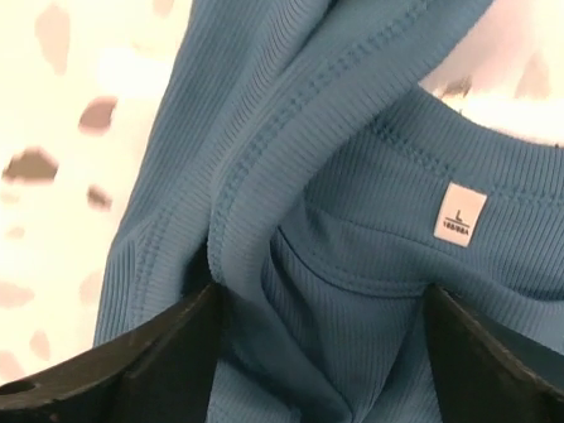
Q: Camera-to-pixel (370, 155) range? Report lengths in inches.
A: Pixel (370, 155) sits about 5.6 inches away.
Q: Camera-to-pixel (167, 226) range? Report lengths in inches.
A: Pixel (167, 226) sits about 5.9 inches away.
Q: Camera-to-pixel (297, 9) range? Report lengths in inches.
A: Pixel (297, 9) sits about 5.1 inches away.
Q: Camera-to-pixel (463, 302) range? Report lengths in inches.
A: Pixel (463, 302) sits about 4.7 inches away.
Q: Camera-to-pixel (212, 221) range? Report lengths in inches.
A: Pixel (212, 221) sits about 5.4 inches away.
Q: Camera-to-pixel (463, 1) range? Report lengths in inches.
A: Pixel (463, 1) sits about 4.7 inches away.
